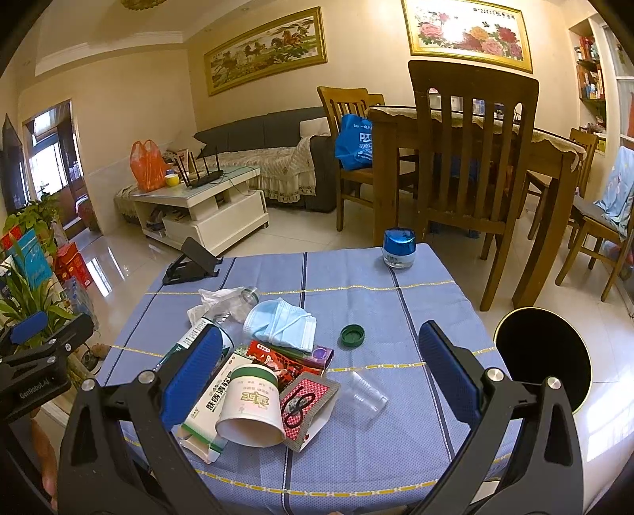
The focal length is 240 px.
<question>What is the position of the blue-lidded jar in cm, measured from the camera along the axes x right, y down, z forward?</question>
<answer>(14.3, -1.4, 42.7)</answer>
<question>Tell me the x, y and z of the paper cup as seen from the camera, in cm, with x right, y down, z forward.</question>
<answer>(-5.6, 12.3, 16.8)</answer>
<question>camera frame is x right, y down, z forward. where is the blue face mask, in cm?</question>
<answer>(-5.0, 9.0, 30.9)</answer>
